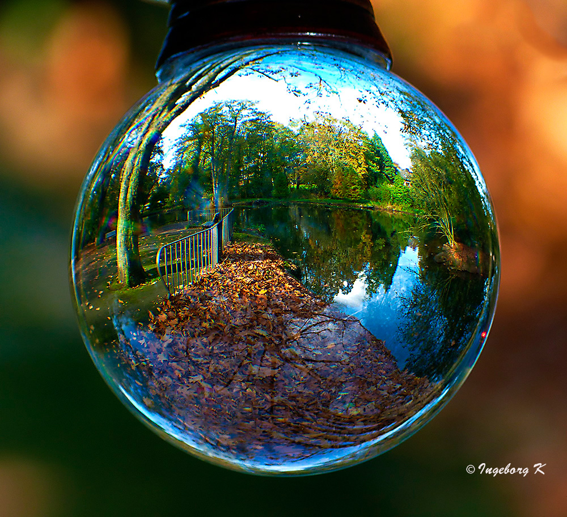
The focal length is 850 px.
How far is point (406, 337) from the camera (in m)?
0.16
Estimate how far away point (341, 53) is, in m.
0.16
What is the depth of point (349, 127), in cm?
15.0
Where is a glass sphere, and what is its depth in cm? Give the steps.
Pixel: (285, 258)
Endpoints: (258, 44), (309, 473)
Size in the image = sqrt((309 - 258)^2 + (473 - 44)^2) = 432 px
True size: about 8.0 cm
Depth = focal length * true size / size in the image = 850 * 8.0 / 432 = 15.7 cm
